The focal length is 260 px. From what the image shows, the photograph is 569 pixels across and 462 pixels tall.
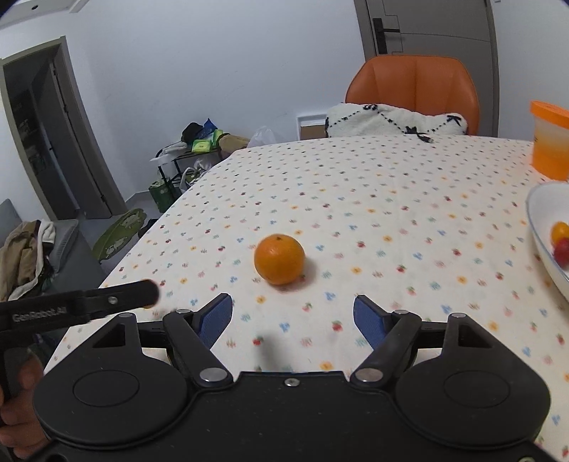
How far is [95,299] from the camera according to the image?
0.120 metres

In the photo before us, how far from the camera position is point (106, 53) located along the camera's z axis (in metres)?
1.468

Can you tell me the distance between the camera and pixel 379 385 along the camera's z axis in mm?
52

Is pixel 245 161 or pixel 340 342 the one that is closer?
pixel 340 342

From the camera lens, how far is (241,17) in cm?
124.2

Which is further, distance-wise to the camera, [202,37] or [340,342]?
[202,37]

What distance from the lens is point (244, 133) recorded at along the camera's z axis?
5.824ft

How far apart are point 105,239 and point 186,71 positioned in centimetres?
159.1

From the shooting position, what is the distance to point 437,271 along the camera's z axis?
0.188m

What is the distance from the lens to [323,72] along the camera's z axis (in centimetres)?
140.0

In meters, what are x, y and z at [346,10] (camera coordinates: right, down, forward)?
(0.318, -1.311, 1.106)

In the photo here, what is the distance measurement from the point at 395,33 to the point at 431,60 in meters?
0.732

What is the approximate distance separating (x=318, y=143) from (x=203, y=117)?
1.620 meters

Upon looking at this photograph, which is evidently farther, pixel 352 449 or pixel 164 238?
pixel 164 238

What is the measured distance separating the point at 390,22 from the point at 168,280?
1672mm

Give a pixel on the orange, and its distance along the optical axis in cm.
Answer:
[280, 259], 19.7 cm

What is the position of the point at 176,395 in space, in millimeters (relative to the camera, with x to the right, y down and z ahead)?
(-25, 35, 46)

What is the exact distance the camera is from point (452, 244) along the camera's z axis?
207 mm
